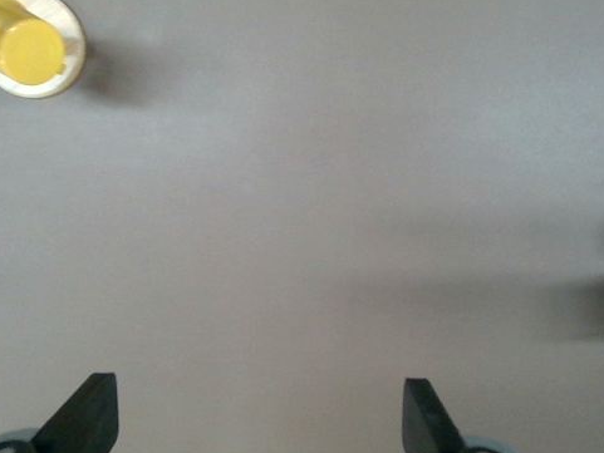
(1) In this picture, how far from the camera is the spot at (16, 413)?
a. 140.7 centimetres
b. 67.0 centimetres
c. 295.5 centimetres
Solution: b
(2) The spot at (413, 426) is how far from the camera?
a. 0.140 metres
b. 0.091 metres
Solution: a
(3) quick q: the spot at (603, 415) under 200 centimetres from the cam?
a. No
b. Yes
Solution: b
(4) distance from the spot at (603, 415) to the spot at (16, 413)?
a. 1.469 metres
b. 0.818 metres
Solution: b
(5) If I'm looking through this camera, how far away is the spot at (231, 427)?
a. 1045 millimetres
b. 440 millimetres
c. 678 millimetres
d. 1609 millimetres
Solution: c
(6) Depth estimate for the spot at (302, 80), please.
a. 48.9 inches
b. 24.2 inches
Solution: b
